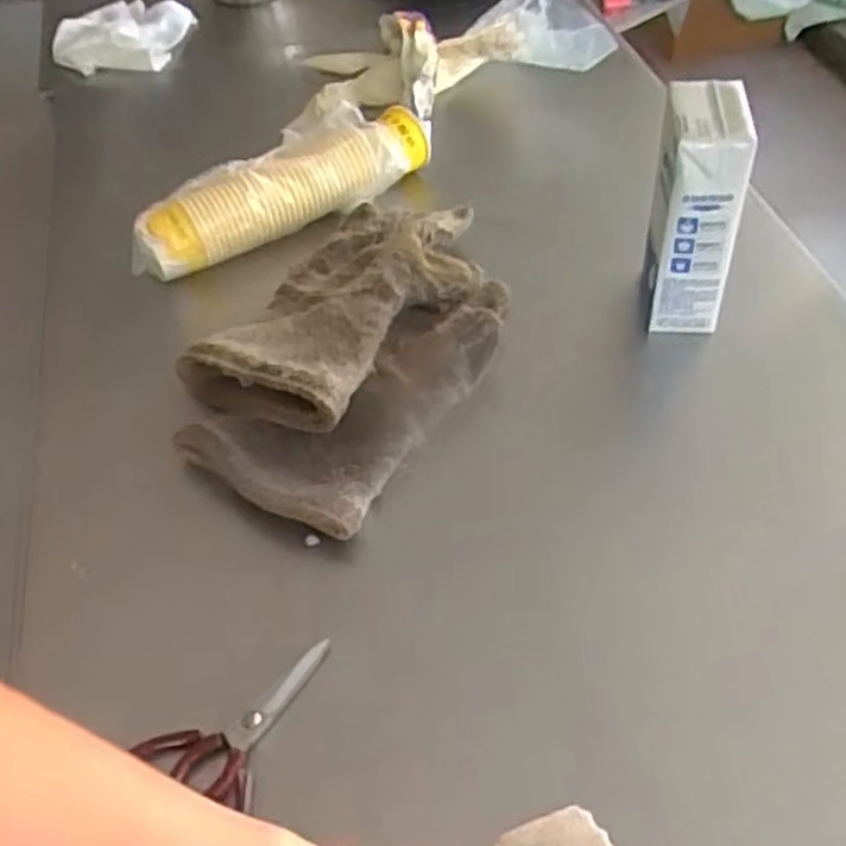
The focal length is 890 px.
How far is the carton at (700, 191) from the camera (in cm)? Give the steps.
Endpoints: (717, 80), (682, 334)
Actual size ≈ 21.7 cm
Apparent size = √((717 − 682)² + (334 − 80)²) = 256 px
Distance = focal length × actual size ÷ apparent size = 890 × 21.7 ÷ 256 = 75.4 cm
